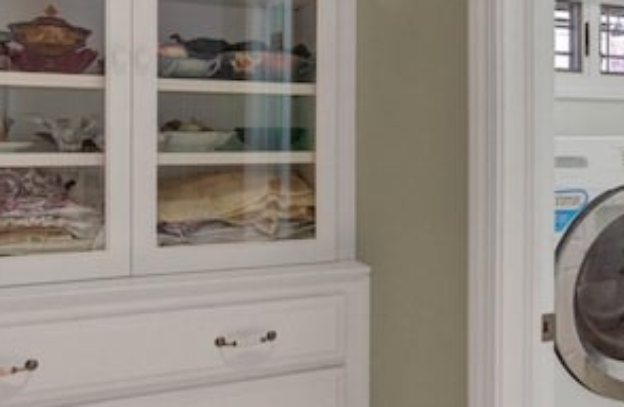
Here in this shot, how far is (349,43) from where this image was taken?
1.74 m

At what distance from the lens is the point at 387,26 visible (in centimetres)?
154

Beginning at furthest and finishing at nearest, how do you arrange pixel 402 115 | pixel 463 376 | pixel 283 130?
1. pixel 283 130
2. pixel 402 115
3. pixel 463 376

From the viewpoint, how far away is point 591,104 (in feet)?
8.34

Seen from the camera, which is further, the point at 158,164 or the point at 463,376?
the point at 158,164

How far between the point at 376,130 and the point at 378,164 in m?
0.09

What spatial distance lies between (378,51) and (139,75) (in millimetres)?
576

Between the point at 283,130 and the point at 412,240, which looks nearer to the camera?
the point at 412,240

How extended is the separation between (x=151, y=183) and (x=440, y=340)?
2.57 feet

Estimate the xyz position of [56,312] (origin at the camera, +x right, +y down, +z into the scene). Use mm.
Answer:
(-539, 230, 1506)

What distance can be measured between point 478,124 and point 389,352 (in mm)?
690

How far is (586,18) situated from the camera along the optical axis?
8.31 ft

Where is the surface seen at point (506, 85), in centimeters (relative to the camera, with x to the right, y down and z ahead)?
(34, -21, 109)

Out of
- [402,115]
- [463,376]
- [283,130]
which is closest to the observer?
[463,376]

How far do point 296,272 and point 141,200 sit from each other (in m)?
0.41

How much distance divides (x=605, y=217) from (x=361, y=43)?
0.77 metres

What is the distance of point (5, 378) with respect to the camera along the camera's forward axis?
148 centimetres

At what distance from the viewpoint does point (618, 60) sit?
2623 mm

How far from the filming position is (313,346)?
168 cm

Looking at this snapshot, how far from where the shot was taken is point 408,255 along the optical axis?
1.48 meters

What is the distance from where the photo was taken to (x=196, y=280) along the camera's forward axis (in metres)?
1.59

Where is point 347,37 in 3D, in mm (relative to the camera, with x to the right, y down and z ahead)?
(100, -453, 1735)
